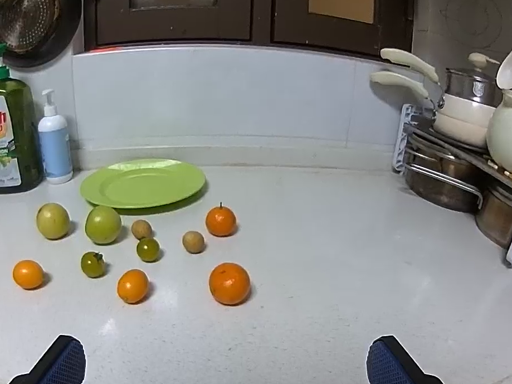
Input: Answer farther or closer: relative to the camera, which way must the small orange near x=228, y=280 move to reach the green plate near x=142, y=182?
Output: Farther
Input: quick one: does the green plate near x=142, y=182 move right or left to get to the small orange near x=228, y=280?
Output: Right
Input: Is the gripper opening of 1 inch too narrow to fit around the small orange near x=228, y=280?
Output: Yep
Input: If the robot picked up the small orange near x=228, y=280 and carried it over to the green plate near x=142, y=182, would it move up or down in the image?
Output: Up
